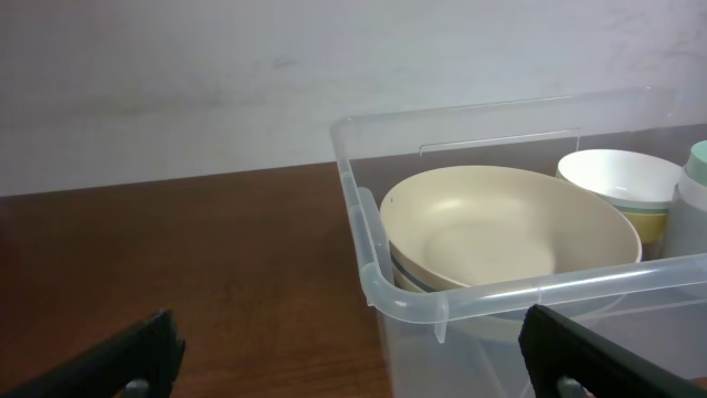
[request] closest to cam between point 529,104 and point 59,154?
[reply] point 529,104
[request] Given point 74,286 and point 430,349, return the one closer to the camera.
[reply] point 430,349
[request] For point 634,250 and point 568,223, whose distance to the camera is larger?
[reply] point 568,223
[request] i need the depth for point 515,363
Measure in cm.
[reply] 24.2
